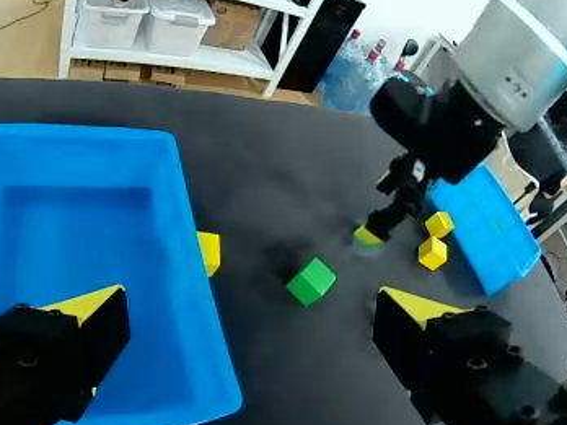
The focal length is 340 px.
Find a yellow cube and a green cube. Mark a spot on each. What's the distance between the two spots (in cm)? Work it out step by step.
Yellow cube: at (432, 249), depth ≈ 40.3 cm
Green cube: at (312, 282), depth ≈ 30.0 cm
Offset in the image plane ≈ 18.6 cm
Depth offset = 40.3 − 30.0 = 10.3 cm
Distance = √(offset in the image plane² + depth offset²) = √(18.6² + 10.3²) = 21.3 cm
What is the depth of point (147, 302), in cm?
25.5
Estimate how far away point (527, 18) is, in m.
0.168
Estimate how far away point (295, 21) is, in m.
1.751
